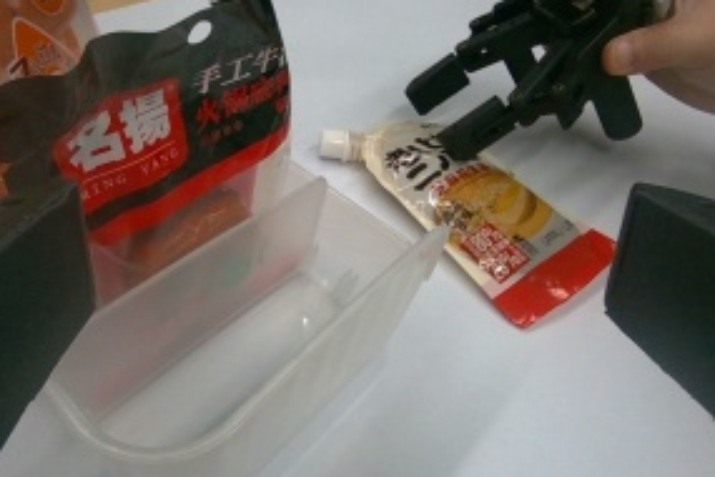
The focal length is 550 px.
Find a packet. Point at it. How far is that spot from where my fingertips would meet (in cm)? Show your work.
Where the fingertips would meet: pixel (362, 249), depth: about 11.2 cm
Packet: pixel (530, 254), depth: about 28.5 cm
Ahead = object depth - fingertip depth = 28.5 - 11.2 = 17.3 cm
Right of the fingertips: about 10.5 cm
Down from the fingertips: about 1.3 cm
Total distance = sqrt(ahead^2 + right^2 + down^2) = sqrt(17.3^2 + 10.5^2 + 1.3^2) = 20.3 cm
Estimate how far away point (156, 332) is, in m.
0.205
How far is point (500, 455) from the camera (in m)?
0.218
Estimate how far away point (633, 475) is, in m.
0.218
